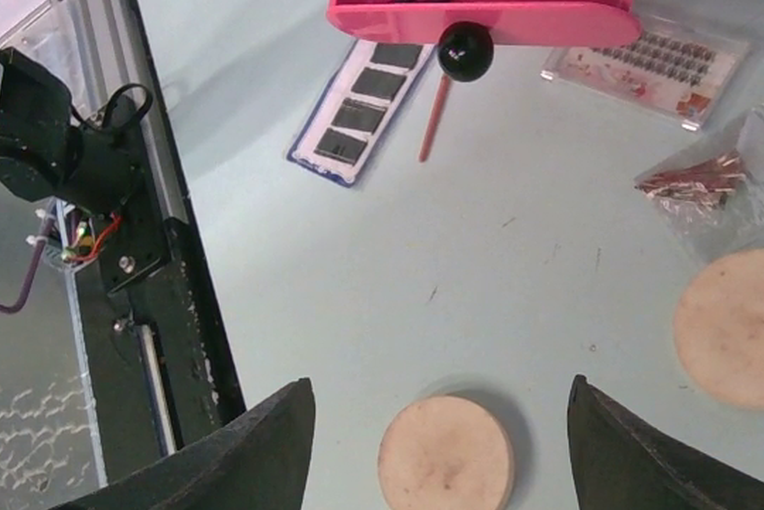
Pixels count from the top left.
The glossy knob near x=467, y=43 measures 28 mm across.
